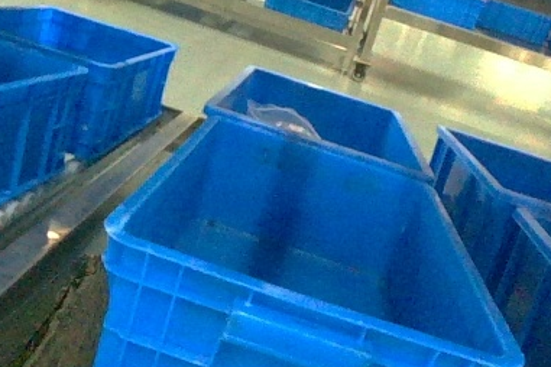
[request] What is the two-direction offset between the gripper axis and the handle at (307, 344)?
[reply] Right by 1.1 cm / down by 26.0 cm
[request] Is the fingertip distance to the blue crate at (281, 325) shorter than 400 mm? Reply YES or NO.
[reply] YES
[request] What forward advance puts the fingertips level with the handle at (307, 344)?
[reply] About 18.6 cm
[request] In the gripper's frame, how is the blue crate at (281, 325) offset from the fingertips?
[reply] Left by 0.6 cm / down by 24.5 cm / forward by 18.9 cm
